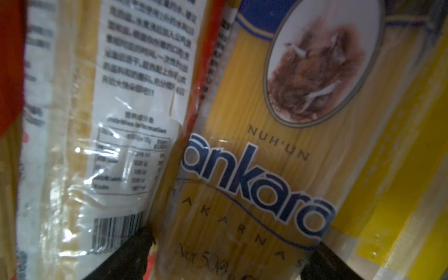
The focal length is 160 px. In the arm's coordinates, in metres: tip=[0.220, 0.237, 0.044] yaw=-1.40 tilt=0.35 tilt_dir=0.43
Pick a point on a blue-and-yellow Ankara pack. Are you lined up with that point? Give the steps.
Blue-and-yellow Ankara pack: pixel (254, 169)
Where the gripper would land: (222, 233)
Offset right in the image ~ 0.016 m
Offset up in the image ~ 0.043 m
Image right, in the arm's axes = (cos(yaw), sin(yaw)) = (cos(-1.40), sin(-1.40)) = (0.170, -0.985)
Image up, in the arm's axes = (-sin(yaw), cos(yaw)) = (0.985, 0.170)
Move = offset right * image right + offset up * image up = 0.016 * (0.170, -0.985) + 0.043 * (0.985, 0.170) = (0.045, -0.008) m
Target = tip + move = (0.220, 0.237) + (0.045, -0.008) = (0.265, 0.229) m
Distance to move = sqrt(0.045**2 + (-0.008)**2) = 0.046 m
Lined up (within 0.02 m)? 0.046 >= 0.02, so no
